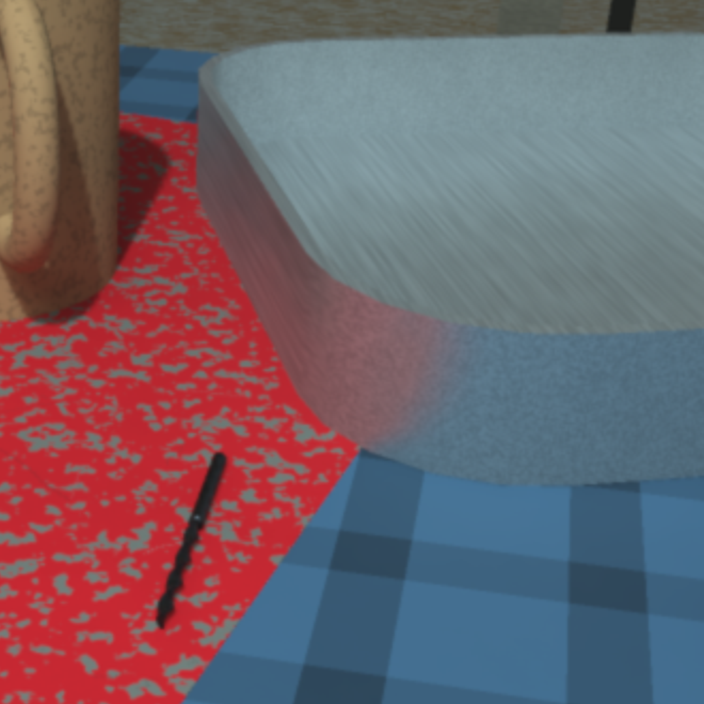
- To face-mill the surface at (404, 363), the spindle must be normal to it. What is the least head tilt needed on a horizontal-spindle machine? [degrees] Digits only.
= 0
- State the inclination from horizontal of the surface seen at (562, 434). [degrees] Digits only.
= 90
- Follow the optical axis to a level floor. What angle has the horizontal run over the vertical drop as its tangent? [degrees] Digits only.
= 65
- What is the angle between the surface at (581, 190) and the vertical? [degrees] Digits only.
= 90
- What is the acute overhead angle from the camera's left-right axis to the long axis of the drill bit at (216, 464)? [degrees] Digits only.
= 84
